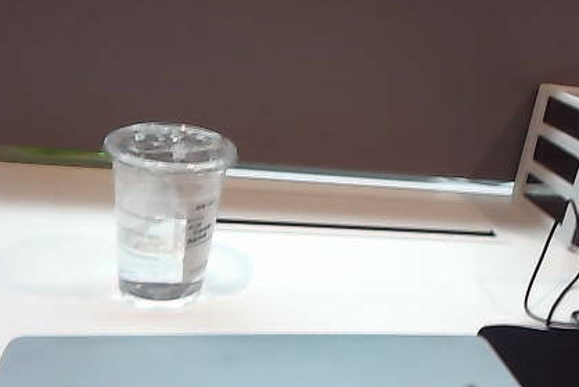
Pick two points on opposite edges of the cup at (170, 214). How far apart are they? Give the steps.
Real size ~ 13.8 cm
Opposite edges: (170, 124), (170, 300)
Size in the image = 300 - 124 = 176 px
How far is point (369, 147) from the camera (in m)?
0.79
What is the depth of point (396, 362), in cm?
42.9
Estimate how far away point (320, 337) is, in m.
0.44
